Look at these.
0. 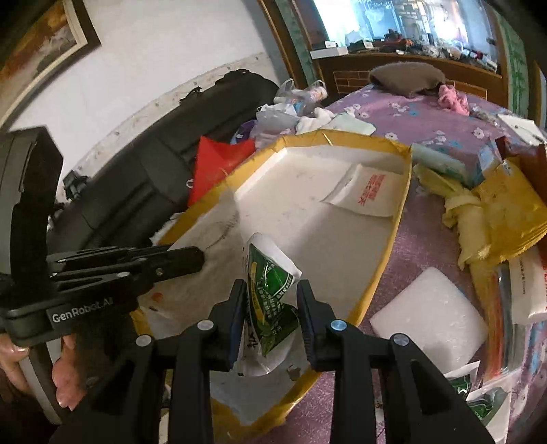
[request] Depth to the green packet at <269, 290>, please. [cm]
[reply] 10.6 cm
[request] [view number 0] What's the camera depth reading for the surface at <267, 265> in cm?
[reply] 11.3 cm
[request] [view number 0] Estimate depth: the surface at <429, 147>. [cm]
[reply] 22.4 cm
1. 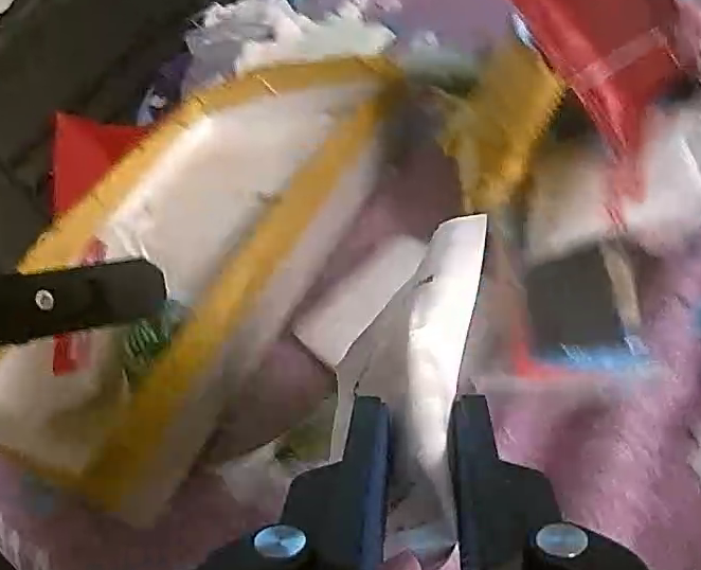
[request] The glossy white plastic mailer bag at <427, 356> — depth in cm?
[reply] 12.0 cm
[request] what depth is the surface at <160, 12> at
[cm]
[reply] 135.6 cm
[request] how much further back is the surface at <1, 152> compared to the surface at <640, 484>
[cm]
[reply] 94.6 cm
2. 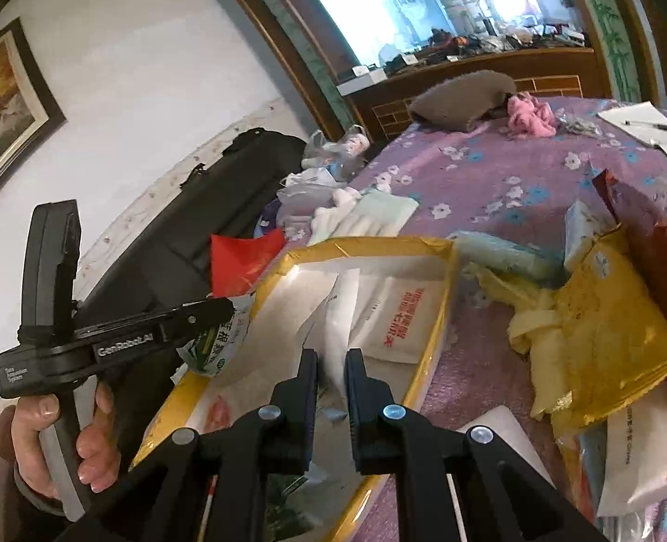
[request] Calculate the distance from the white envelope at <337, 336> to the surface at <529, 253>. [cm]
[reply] 13.1 cm
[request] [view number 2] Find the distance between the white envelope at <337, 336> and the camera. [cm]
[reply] 11.7 cm
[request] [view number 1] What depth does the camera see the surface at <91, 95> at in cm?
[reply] 125.9 cm
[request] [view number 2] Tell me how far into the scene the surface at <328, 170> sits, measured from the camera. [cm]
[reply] 109.6 cm
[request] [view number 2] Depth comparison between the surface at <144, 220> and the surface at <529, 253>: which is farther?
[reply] the surface at <144, 220>
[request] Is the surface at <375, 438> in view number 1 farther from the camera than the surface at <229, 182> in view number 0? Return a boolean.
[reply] false
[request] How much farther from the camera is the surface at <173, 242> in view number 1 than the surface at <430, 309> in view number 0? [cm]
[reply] 28.5 cm
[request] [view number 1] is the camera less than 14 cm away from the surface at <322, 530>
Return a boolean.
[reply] true
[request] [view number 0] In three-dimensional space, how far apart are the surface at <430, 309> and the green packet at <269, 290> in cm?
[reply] 11.5 cm
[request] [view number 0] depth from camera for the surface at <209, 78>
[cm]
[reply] 108.8 cm
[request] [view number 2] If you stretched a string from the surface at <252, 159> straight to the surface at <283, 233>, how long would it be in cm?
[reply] 54.2 cm
